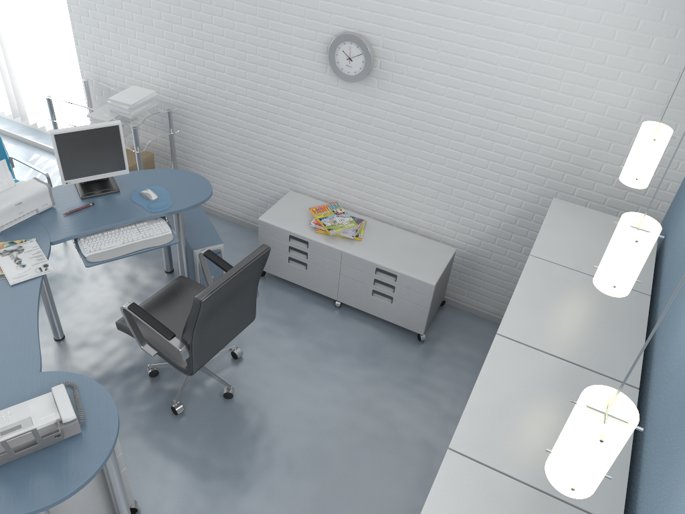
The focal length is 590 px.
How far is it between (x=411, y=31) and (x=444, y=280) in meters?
1.51

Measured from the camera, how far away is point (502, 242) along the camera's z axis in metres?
3.67

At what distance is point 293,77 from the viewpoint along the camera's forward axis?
3725mm

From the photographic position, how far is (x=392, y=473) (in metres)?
3.04

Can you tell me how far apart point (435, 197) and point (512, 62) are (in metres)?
0.95

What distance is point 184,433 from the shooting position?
3.12 m

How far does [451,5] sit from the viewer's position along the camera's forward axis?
3.06 metres

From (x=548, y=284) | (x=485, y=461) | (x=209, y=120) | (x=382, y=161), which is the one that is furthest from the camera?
(x=209, y=120)

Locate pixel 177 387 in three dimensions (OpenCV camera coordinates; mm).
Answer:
(-930, 738, 3347)

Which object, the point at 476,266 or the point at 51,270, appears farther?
the point at 476,266

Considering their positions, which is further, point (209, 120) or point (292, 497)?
point (209, 120)

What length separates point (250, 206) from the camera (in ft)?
14.8

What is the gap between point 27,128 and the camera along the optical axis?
18.2ft

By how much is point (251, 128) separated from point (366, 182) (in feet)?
2.95

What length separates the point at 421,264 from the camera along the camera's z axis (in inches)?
143

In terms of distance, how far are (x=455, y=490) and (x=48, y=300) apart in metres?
2.60

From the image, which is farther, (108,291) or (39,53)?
(39,53)

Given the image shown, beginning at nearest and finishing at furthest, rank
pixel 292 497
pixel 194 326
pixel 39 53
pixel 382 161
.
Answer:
1. pixel 194 326
2. pixel 292 497
3. pixel 382 161
4. pixel 39 53

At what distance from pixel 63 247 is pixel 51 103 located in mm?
1035

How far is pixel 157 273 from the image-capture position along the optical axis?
13.4ft

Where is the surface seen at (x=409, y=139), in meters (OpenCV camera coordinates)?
(0.40, -0.71, 3.59)

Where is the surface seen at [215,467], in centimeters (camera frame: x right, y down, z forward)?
(-64, 106, 298)

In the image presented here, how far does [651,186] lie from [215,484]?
2688 mm
